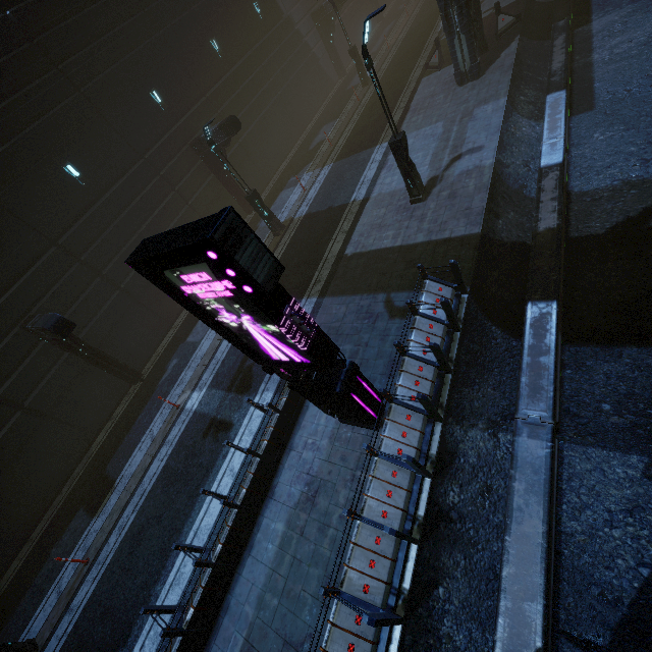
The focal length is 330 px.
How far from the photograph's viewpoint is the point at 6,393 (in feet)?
40.1

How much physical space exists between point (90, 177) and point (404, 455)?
17.2 m

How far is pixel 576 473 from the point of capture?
6406mm

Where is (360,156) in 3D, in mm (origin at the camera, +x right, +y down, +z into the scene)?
(1830, -9097, 17484)

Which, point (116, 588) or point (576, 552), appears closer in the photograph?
point (576, 552)

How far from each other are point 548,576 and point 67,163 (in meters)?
19.9

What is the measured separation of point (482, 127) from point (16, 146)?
18091 millimetres

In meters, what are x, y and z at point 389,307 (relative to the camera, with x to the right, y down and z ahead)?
(1.96, -0.58, 10.02)

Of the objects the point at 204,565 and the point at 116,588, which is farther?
the point at 116,588

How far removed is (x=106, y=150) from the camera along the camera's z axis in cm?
1496

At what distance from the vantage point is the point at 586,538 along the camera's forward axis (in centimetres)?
583

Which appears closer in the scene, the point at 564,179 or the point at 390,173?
the point at 564,179

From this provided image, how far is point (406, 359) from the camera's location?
7.75 meters

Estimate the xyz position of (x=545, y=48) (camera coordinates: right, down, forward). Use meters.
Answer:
(10.77, -13.62, 16.00)

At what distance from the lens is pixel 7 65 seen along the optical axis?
12.2 metres

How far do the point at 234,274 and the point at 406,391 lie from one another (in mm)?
4950

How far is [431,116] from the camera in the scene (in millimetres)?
15891

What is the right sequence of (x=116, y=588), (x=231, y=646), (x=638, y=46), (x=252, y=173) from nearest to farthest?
1. (x=231, y=646)
2. (x=116, y=588)
3. (x=638, y=46)
4. (x=252, y=173)

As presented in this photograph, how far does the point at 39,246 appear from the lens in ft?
43.0

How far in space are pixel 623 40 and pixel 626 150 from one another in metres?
7.60

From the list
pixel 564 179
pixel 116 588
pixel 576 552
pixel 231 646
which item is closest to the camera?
pixel 576 552

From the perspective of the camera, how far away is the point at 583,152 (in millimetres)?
11070

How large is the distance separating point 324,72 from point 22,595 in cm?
3634
